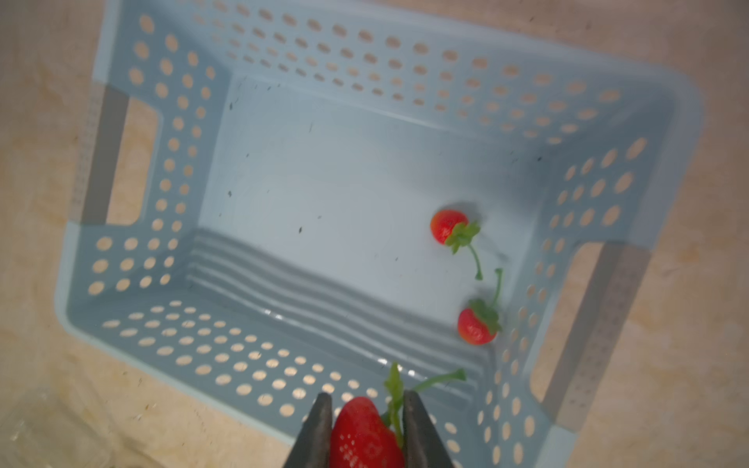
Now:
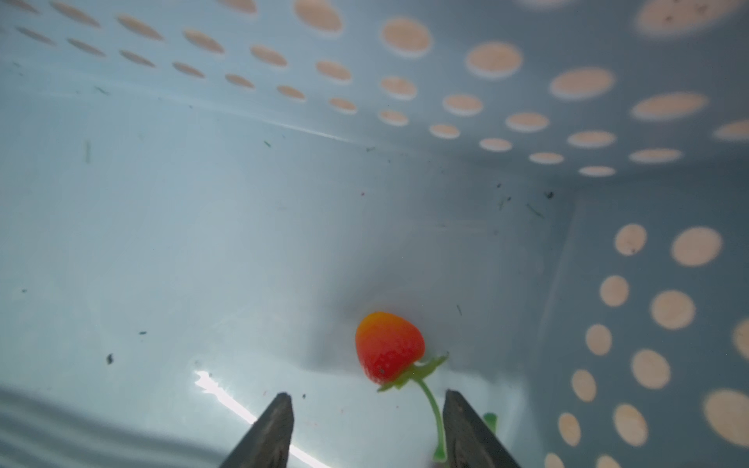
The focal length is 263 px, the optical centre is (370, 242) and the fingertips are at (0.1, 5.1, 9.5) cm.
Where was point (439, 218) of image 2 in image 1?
[482, 164]
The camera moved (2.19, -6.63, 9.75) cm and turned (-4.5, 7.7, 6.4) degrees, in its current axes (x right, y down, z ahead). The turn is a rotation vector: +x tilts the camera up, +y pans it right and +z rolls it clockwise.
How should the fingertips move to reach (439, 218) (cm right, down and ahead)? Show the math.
Match in image 1: (482, 164)
Lens distortion: small, but non-square pixels can throw off triangulation
Estimated depth ~ 9.7 cm
Right of the camera = (x - centre x) * depth / focal length = (439 - 370) * 9.7 / 263 = 2.5 cm
Down from the camera = (y - centre y) * depth / focal length = (218 - 242) * 9.7 / 263 = -0.9 cm
Offset = (right, down, depth) - fingertips = (2.5, -0.9, 9.7) - (0.1, 5.1, 9.5) = (2.4, -6.0, 0.2) cm
Would closing now pinch that exact spot? no
